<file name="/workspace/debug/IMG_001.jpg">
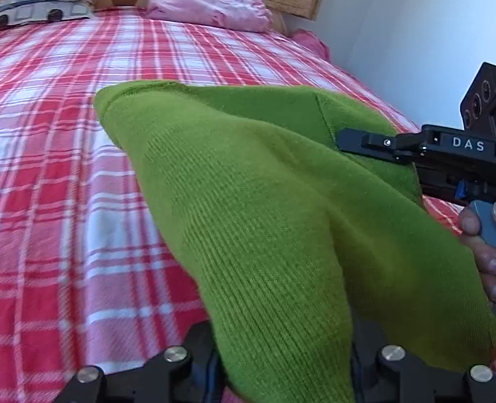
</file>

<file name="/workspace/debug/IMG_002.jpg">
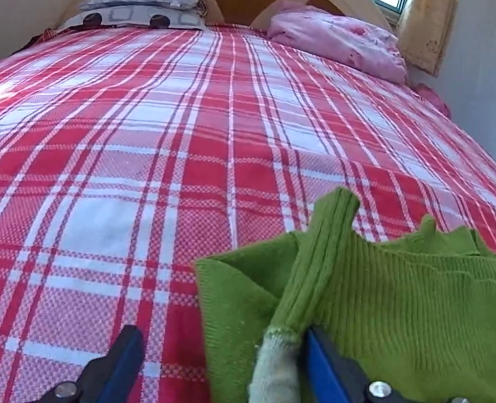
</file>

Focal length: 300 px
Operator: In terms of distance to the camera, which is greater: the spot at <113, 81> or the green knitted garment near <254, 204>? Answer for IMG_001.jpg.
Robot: the spot at <113, 81>
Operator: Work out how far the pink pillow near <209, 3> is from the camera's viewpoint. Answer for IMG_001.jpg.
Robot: ~112.7 centimeters
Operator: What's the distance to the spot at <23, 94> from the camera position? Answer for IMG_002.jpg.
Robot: ~33.3 centimeters
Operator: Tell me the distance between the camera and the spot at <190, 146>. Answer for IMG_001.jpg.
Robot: ~13.0 centimeters
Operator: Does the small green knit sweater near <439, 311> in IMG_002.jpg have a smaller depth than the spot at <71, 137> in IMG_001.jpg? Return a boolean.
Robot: true
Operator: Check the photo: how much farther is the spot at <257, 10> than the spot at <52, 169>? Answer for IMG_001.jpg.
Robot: ~92.1 centimeters
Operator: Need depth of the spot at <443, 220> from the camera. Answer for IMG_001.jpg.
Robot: ~36.0 centimeters
